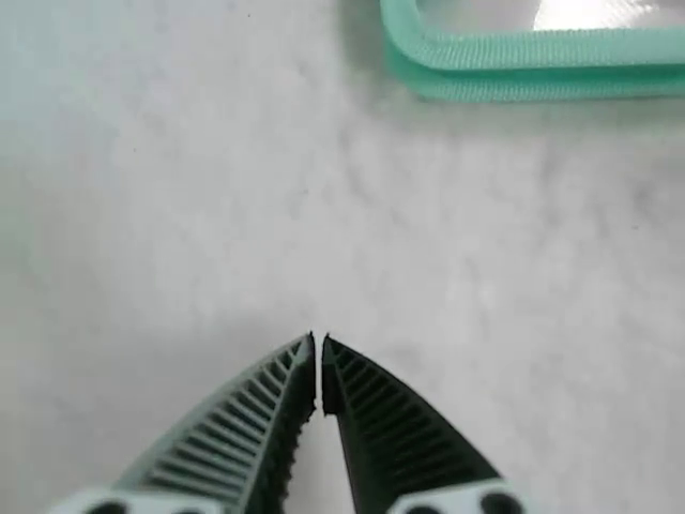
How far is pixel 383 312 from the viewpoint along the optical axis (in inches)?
8.29

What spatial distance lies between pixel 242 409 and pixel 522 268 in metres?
0.150

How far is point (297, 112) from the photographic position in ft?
0.737

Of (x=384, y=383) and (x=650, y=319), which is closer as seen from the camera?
(x=384, y=383)

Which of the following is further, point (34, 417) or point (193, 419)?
point (34, 417)

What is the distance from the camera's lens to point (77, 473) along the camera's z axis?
20.8cm

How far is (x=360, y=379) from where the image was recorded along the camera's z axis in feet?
0.372

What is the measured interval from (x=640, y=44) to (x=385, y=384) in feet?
0.580

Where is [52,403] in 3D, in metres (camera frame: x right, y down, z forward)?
(-0.127, 0.063, 0.213)

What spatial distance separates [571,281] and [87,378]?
21.5 centimetres

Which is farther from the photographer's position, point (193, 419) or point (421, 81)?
point (421, 81)

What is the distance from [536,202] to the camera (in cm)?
21.3

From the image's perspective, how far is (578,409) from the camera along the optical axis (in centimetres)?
20.0

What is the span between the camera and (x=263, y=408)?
102mm

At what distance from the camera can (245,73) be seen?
0.228m

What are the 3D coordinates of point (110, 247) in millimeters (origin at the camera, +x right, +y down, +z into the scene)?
(-106, -5, 220)

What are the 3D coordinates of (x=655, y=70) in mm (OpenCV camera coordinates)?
(130, -79, 201)

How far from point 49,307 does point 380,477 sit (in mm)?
192

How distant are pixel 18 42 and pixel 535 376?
0.941 ft

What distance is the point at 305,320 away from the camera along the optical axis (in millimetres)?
212

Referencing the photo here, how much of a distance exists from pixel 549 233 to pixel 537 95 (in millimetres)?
60
